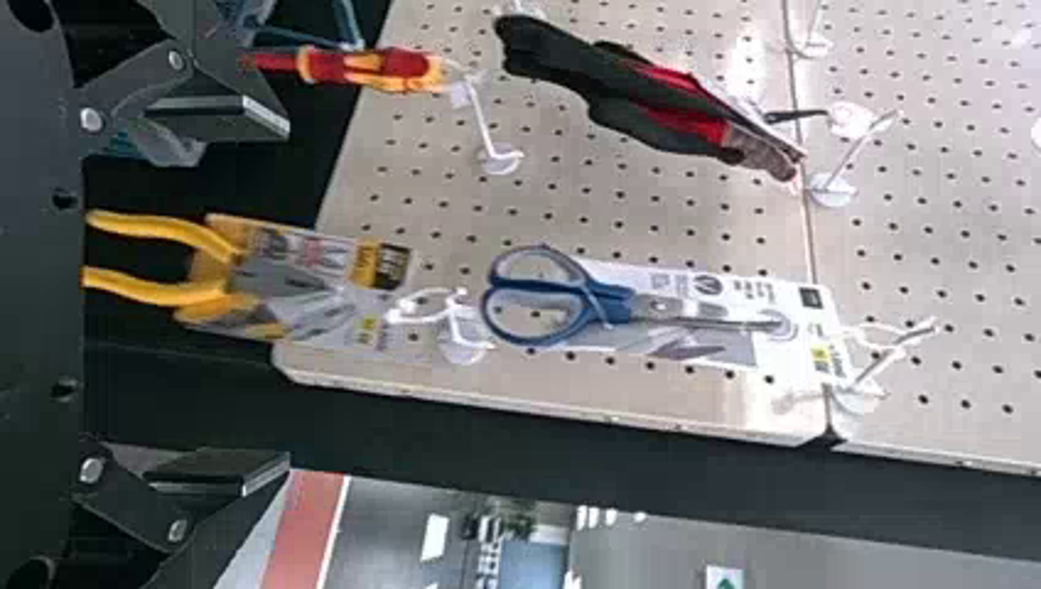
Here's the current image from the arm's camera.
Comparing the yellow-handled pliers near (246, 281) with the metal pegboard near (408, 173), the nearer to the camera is the yellow-handled pliers.
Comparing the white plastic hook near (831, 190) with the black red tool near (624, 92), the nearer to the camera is the black red tool.
